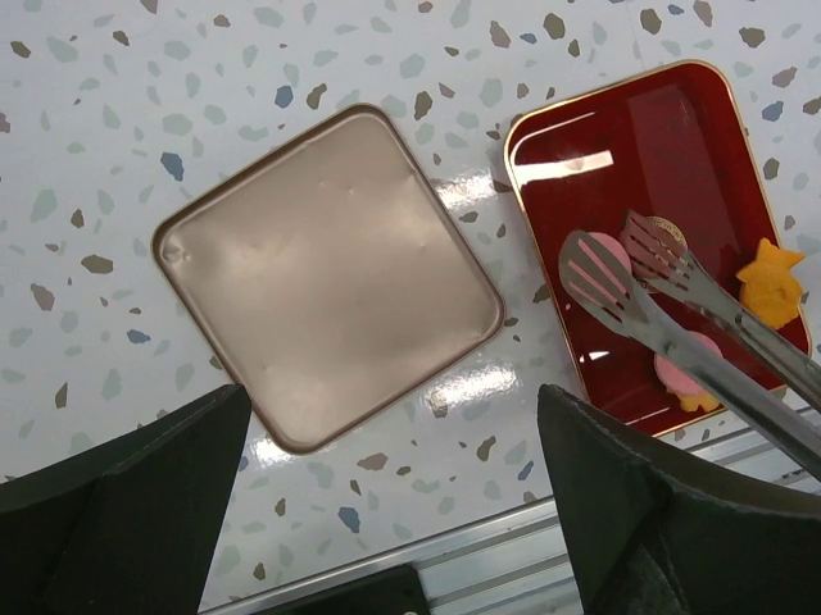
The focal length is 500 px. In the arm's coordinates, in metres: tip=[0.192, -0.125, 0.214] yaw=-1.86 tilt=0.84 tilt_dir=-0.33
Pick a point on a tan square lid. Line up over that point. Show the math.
Tan square lid: at (329, 278)
Going straight down, the gripper lands at: (391, 345)
Gap right in the picture: about -0.044 m
Gap up in the picture: about 0.046 m
Picture right, in the arm's axes = (cos(yaw), sin(yaw)) = (cos(-1.86), sin(-1.86)) = (-0.285, -0.958)
Picture up, in the arm's axes = (-sin(yaw), cos(yaw)) = (0.958, -0.285)
Move = gap right * picture right + gap up * picture up = -0.044 * (-0.285, -0.958) + 0.046 * (0.958, -0.285) = (0.057, 0.029) m
New position = tip + move = (0.192, -0.125) + (0.057, 0.029) = (0.249, -0.096) m
Length of the move = sqrt(0.057^2 + 0.029^2) = 0.064 m
Lined up before the move (within 0.02 m)? 0.064 >= 0.02, so no
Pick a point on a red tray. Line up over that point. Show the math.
Red tray: at (651, 144)
Going straight down, the gripper lands at: (391, 345)
Gap right in the picture: about 0.185 m
Gap up in the picture: about 0.144 m
Picture right, in the arm's axes = (cos(yaw), sin(yaw)) = (cos(-1.86), sin(-1.86)) = (-0.285, -0.958)
Picture up, in the arm's axes = (-sin(yaw), cos(yaw)) = (0.958, -0.285)
Move = gap right * picture right + gap up * picture up = 0.185 * (-0.285, -0.958) + 0.144 * (0.958, -0.285) = (0.085, -0.218) m
New position = tip + move = (0.192, -0.125) + (0.085, -0.218) = (0.277, -0.343) m
Length of the move = sqrt(0.085^2 + (-0.218)^2) = 0.234 m
Lined up before the move (within 0.02 m)? 0.234 >= 0.02, so no
